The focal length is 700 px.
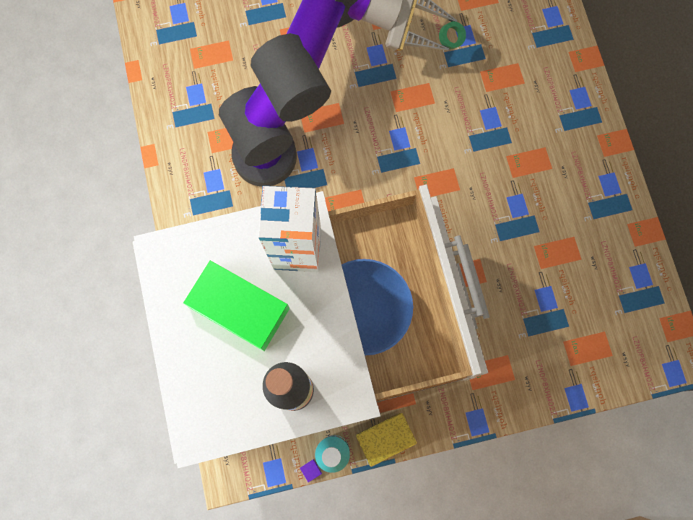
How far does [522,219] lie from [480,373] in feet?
1.61

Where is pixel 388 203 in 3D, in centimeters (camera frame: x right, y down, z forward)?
(6.8, -9.2, 113.9)

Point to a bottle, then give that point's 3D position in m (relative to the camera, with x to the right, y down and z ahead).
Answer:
(287, 386), at (-0.068, 0.146, 0.808)

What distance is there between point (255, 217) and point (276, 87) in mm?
240

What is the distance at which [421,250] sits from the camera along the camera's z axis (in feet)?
3.81

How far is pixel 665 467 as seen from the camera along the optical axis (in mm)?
1999

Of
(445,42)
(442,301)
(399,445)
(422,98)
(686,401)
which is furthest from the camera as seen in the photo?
(686,401)

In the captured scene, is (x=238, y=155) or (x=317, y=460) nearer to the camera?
(x=317, y=460)

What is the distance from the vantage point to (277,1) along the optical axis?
5.115ft

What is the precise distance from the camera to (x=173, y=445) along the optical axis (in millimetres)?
1017

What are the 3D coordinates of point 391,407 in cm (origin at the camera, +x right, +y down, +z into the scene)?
(8.8, 28.6, 136.1)

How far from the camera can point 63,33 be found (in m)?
2.31

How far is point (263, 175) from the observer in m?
1.43

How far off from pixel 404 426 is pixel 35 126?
1.61m

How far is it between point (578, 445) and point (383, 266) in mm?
1209

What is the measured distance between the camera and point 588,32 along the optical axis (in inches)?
60.69

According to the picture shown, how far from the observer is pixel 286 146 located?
1.34m

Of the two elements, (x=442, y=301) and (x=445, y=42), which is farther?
(x=445, y=42)
